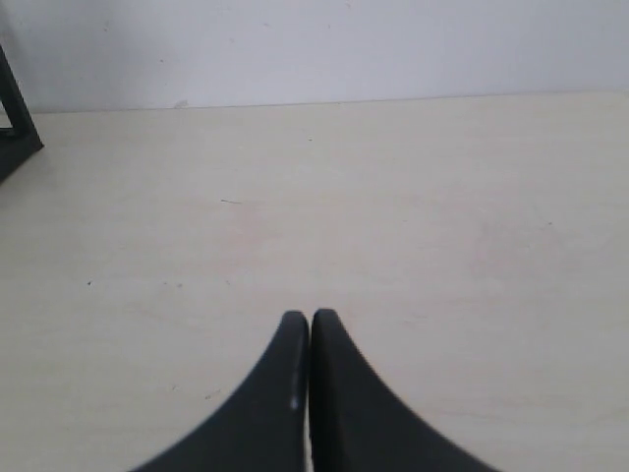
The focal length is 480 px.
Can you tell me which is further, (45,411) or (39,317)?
(39,317)

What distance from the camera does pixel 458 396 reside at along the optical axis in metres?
0.295

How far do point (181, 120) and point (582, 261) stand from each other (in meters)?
0.499

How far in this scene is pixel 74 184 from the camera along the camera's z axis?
53.2cm

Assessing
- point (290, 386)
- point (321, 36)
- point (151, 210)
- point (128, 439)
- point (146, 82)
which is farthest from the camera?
point (146, 82)

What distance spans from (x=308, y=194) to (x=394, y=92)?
9.76 inches

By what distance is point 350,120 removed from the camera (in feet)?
2.033

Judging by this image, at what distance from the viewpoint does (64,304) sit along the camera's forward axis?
38.2 cm

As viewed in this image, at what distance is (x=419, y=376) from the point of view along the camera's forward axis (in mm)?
308

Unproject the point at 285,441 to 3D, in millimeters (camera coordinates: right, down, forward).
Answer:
(-4, 30, 65)

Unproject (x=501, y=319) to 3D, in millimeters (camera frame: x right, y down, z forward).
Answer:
(132, 72, 341)

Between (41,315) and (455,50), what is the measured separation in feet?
1.762

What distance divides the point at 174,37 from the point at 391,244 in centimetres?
41.1

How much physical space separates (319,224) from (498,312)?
0.558 ft

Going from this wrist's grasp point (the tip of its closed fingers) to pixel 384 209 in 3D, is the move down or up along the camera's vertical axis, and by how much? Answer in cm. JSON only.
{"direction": "up", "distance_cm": 3.8}

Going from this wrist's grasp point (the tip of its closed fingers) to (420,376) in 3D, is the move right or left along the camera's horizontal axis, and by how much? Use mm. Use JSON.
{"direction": "right", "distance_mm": 68}

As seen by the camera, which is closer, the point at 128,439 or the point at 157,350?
the point at 128,439

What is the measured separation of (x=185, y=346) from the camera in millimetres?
339

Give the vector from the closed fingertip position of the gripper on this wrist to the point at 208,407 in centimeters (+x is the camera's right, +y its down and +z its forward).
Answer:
(-6.4, 8.6, 18.0)

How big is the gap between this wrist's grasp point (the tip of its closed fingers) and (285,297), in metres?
0.254

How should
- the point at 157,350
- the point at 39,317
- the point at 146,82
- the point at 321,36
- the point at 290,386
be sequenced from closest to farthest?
the point at 290,386 < the point at 157,350 < the point at 39,317 < the point at 321,36 < the point at 146,82

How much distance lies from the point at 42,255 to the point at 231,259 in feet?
0.564

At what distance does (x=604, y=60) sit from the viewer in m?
0.610

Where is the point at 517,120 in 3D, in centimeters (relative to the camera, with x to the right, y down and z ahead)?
(24.6, -11.6, 58.7)

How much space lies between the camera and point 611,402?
28.5cm

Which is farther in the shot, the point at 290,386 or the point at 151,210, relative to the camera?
the point at 151,210

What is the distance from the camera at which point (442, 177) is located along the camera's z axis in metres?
0.494
